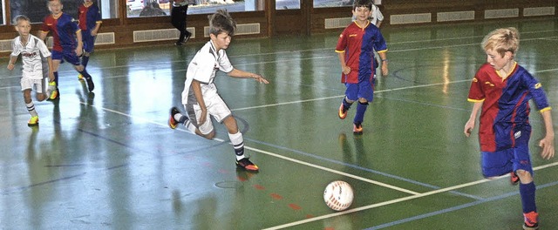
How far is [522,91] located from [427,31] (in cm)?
2219

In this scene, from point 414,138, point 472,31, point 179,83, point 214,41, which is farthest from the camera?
point 472,31

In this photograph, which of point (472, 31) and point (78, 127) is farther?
point (472, 31)

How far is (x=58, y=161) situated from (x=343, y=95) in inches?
240

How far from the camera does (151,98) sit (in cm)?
1408

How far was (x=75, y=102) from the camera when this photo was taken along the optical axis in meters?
13.8

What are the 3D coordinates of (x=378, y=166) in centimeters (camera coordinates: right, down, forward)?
(111, 58, 916)

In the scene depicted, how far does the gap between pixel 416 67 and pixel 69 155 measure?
10.2 meters

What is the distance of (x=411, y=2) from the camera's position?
100 feet

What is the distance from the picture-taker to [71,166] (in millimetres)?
9266

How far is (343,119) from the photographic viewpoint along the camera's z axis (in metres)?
12.0

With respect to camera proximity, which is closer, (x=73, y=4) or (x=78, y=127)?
(x=78, y=127)

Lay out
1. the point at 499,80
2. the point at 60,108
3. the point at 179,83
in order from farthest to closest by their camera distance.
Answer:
the point at 179,83 > the point at 60,108 > the point at 499,80

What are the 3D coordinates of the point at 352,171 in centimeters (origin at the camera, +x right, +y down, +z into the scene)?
(80, 61, 896)

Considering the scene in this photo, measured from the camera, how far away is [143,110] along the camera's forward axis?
13000mm

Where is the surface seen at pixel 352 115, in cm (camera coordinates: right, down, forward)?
(112, 1, 1242)

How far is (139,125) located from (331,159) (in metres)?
3.39

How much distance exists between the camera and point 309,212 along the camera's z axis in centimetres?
738

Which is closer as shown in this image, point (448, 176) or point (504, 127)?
point (504, 127)

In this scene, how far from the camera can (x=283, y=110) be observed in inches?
509

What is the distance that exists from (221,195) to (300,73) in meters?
9.56

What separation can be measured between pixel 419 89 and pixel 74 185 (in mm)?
8062

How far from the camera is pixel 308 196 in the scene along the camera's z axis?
7.90m
